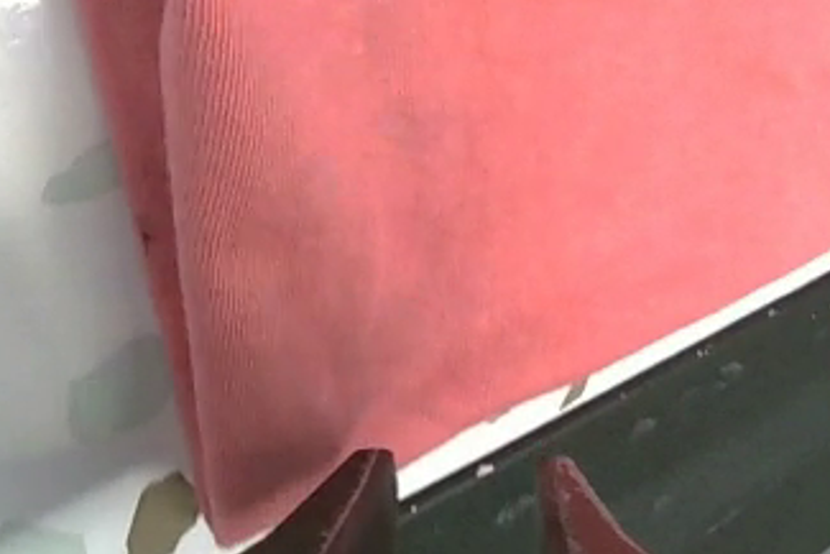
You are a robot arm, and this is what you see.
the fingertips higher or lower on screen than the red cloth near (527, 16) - Lower.
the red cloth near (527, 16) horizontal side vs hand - Right.
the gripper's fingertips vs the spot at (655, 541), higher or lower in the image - Higher.
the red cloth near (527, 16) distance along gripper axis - 5 centimetres.
